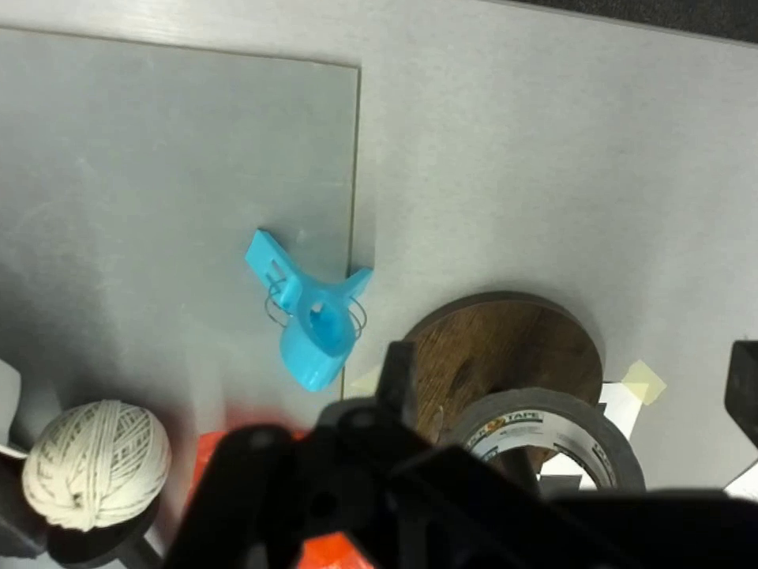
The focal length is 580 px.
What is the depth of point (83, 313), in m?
0.366
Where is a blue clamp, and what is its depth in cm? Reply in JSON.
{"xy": [318, 322], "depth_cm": 30.2}
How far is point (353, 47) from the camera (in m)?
0.318
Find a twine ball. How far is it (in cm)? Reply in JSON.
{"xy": [95, 465], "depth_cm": 34.4}
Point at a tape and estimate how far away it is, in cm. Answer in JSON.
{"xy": [613, 438], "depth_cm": 27.7}
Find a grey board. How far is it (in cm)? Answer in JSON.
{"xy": [148, 158], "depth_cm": 32.7}
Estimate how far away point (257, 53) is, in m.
0.312
